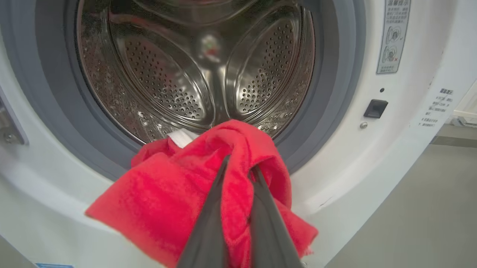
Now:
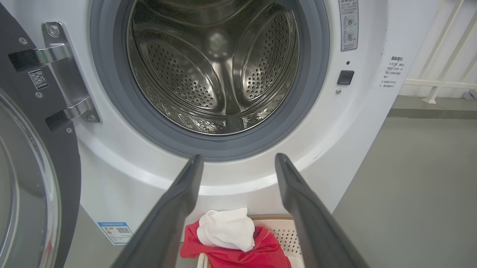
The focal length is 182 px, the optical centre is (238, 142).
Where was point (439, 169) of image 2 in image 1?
[435, 199]
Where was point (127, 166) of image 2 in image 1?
[67, 203]
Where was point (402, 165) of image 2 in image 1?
[399, 193]
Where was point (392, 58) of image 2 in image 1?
[441, 90]
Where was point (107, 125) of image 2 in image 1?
[35, 147]
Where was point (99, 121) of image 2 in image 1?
[23, 142]
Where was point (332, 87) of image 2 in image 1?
[357, 120]
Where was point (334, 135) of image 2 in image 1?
[348, 178]
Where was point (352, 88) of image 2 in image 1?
[382, 123]
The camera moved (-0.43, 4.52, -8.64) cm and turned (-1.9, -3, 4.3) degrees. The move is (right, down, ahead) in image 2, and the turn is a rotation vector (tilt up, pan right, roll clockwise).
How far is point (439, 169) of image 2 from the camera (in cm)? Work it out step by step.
Match in image 1: (435, 199)
Lens distortion: too large to triangulate
Depth by eye: about 93.0 cm
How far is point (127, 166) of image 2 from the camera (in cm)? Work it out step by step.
Match in image 1: (67, 203)
Lens distortion: too large to triangulate
Depth by eye: about 33.3 cm
